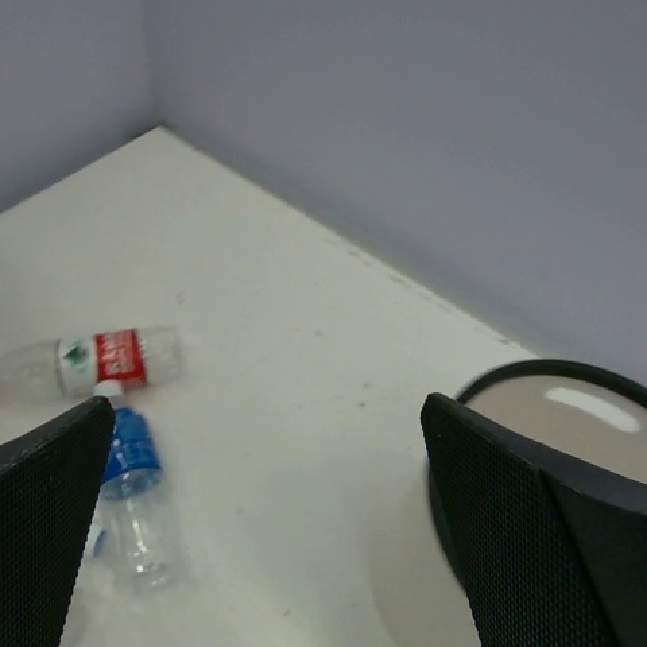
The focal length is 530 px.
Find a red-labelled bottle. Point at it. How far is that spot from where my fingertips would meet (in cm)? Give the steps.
Where the fingertips would meet: at (267, 395), depth ≈ 14.9 cm
Red-labelled bottle: at (88, 363), depth ≈ 54.6 cm
Ahead = object depth − fingertip depth = 54.6 − 14.9 = 39.7 cm
Right of the fingertips ≈ -18.8 cm
Down from the fingertips ≈ 1.4 cm
Straight-line distance = √(ahead² + right² + down²) = √(39.7² + (-18.8)² + 1.4²) = 43.9 cm
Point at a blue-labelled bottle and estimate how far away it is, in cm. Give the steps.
Location: (130, 499)
Edge pixels: (105, 382), (156, 587)
Size in the image = √((156 − 105)² + (587 − 382)²) = 211 px
Actual size ≈ 20.6 cm
Depth = focal length × actual size / size in the image = 530 × 20.6 / 211 = 51.7 cm
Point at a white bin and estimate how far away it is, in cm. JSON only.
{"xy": [585, 405], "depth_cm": 37.1}
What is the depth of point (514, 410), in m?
0.376
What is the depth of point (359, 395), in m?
0.602
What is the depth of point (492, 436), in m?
0.107
